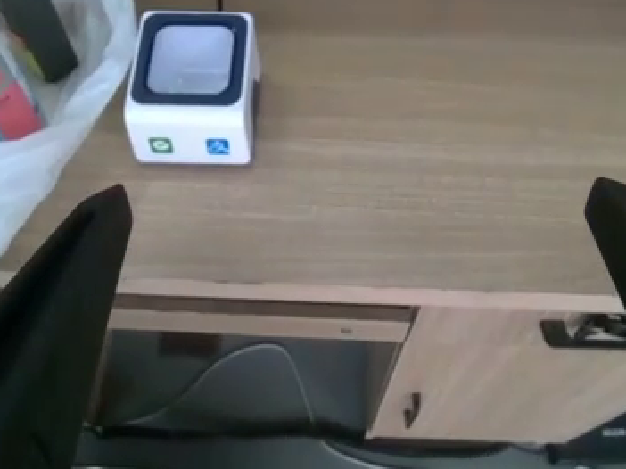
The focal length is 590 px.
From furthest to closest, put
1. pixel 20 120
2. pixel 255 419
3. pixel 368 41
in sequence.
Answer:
pixel 255 419
pixel 368 41
pixel 20 120

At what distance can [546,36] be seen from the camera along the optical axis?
0.563 meters

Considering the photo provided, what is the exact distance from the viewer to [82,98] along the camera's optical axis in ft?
1.442

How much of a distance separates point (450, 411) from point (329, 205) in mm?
459

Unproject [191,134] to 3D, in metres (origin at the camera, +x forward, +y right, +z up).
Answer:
(0.448, -0.093, 0.077)

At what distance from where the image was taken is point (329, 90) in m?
0.520

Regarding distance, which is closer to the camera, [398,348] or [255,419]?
[398,348]

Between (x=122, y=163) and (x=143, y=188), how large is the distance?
3.4 cm

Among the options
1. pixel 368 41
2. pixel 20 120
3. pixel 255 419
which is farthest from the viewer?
pixel 255 419

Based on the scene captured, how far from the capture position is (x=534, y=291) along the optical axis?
424 millimetres

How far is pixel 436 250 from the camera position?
43.8cm

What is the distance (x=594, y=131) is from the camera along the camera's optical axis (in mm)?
501

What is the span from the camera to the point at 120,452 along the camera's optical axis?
100.9cm

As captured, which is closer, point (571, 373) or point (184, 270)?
point (184, 270)

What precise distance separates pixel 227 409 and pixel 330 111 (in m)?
0.709

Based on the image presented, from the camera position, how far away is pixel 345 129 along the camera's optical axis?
496 mm

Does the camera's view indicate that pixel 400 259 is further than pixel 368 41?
No

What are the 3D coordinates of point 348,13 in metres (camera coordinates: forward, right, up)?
(0.577, 0.035, 0.220)

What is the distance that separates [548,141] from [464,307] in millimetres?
159

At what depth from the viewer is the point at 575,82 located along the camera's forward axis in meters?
0.530

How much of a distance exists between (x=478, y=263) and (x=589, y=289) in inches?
3.25

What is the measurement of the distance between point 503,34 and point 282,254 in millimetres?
322

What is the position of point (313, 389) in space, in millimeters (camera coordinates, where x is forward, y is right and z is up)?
(1067, 0, -285)
